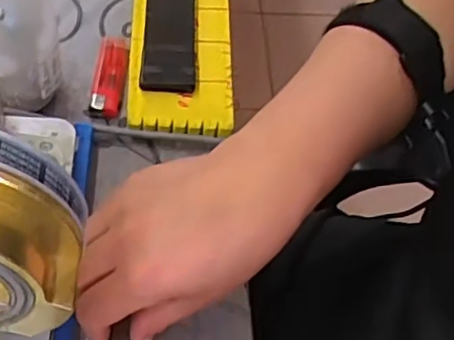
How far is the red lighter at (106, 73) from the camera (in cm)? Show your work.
Opposite edges: (117, 37), (102, 118)
Physical size ≈ 6.4 cm
Apparent size = √((117 - 102)² + (118 - 37)²) = 82 px
Focal length ≈ 630 px
Distance from the camera = focal length · physical size / apparent size = 630 · 6.4 / 82 = 49.2 cm
